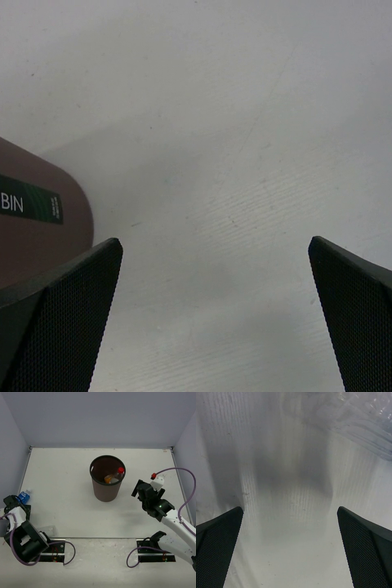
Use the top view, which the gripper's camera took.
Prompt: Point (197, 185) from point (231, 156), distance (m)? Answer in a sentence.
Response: The vector from point (197, 185) to point (231, 156) has a length of 0.044 metres.

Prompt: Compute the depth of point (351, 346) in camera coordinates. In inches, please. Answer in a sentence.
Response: The range from the camera to point (351, 346) is 3.9 inches.

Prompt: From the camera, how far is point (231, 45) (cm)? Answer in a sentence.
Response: Measured from the camera, point (231, 45) is 33.3 centimetres away.

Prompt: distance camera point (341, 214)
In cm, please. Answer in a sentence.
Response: Looking through the camera, point (341, 214) is about 28.2 centimetres away.

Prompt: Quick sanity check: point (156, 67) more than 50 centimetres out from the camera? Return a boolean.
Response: False

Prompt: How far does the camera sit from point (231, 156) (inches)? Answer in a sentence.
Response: The depth of point (231, 156) is 12.3 inches.

